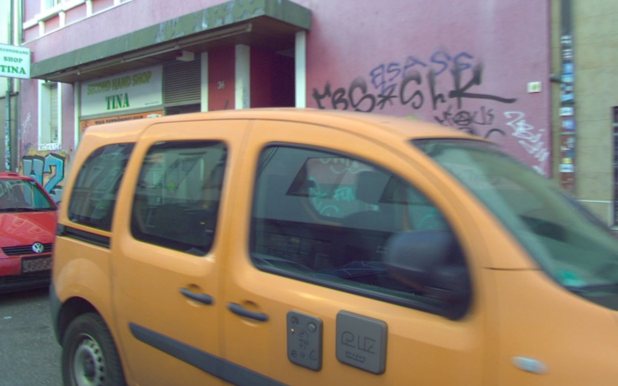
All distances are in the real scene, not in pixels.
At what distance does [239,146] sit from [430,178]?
777 millimetres

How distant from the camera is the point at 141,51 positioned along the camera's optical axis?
26.0ft

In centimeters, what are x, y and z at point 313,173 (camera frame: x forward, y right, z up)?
(203, 2, 8)

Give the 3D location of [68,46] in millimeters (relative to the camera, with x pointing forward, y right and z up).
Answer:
(11223, -5683, 3355)

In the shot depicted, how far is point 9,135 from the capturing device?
44.1ft

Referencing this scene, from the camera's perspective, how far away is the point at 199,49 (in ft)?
26.5

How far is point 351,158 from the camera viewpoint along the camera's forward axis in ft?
6.40

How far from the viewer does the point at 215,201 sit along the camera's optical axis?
4.11m

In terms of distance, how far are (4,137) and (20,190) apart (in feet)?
29.9

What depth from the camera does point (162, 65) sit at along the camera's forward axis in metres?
8.95

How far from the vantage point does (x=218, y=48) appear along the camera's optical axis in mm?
7958

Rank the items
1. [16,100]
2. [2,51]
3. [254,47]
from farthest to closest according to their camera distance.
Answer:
1. [16,100]
2. [2,51]
3. [254,47]

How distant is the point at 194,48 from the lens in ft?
25.6

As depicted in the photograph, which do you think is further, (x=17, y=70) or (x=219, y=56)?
(x=17, y=70)

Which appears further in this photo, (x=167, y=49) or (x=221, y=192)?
(x=167, y=49)

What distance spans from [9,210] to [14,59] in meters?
8.02

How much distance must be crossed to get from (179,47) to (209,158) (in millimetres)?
5654

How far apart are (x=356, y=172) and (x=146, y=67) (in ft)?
27.5

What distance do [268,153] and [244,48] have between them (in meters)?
5.90

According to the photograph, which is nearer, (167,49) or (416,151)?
(416,151)

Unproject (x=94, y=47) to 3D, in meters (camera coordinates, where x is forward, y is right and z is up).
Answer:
(10.44, -4.70, 3.09)

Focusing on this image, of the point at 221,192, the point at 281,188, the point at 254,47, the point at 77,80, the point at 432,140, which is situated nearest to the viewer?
the point at 432,140

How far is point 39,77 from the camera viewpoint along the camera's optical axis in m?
10.2
